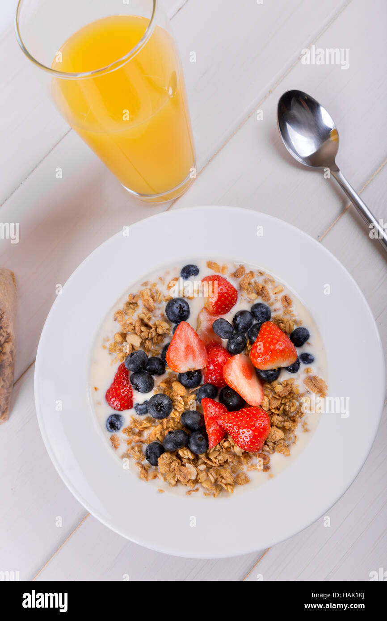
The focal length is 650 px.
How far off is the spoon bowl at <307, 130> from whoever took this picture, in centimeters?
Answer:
45.2
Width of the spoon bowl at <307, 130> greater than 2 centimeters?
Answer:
yes
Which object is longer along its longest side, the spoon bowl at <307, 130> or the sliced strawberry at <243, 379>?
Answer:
spoon bowl
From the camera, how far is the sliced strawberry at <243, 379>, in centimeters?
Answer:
40.5
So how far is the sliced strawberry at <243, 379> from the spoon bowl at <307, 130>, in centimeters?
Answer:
18.1
